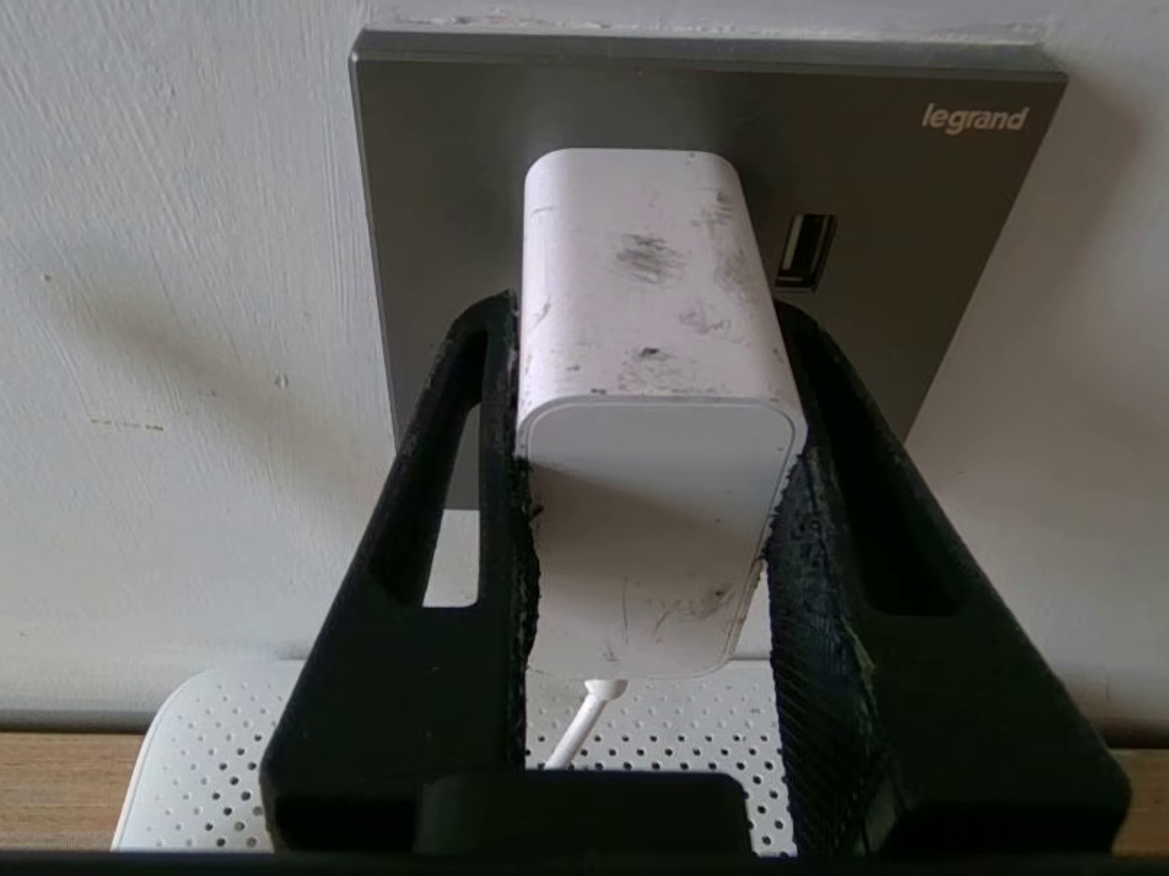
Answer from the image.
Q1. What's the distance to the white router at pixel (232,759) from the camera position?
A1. 20.3 cm

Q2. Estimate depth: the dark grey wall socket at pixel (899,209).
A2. 12.7 cm

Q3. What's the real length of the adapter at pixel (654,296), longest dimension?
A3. 7.1 cm

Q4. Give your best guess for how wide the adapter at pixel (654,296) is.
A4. 2.9 cm

